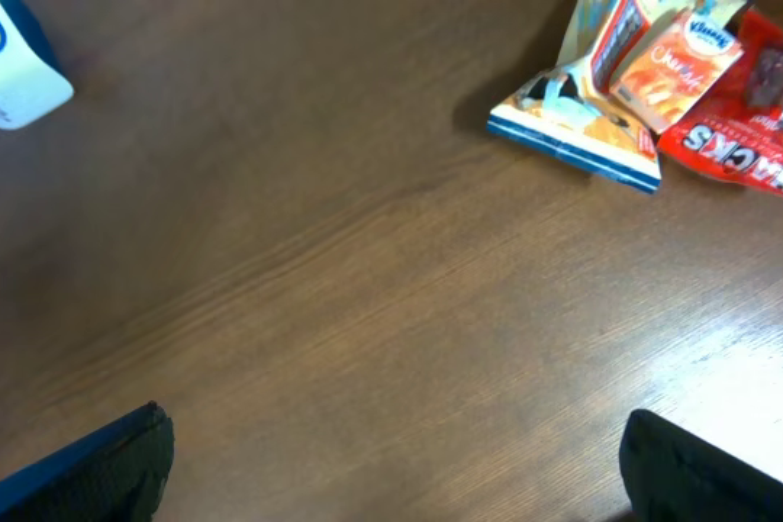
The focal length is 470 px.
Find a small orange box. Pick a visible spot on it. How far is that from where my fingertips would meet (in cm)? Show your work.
Where the fingertips would meet: at (393, 432), depth ~ 9.5 cm
Small orange box: at (667, 79), depth ~ 34.5 cm
Ahead = object depth - fingertip depth = 34.5 - 9.5 = 25.0 cm
Right of the fingertips ~ 20.2 cm
Down from the fingertips ~ -16.8 cm
Straight-line distance = sqrt(ahead**2 + right**2 + down**2) = sqrt(25.0**2 + 20.2**2 + (-16.8)**2) = 36.3 cm
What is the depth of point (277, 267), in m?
0.433
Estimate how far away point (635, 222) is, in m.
0.402
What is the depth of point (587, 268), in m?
0.401
